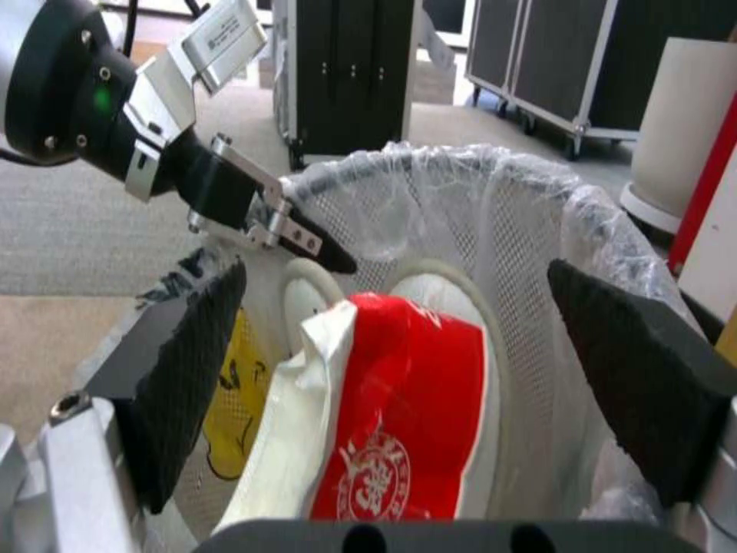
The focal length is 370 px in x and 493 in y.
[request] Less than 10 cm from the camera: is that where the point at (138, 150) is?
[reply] no
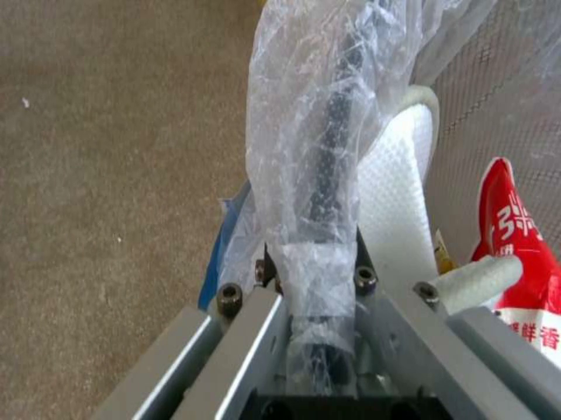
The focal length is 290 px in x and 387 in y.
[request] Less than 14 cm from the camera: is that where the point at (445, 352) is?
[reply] yes
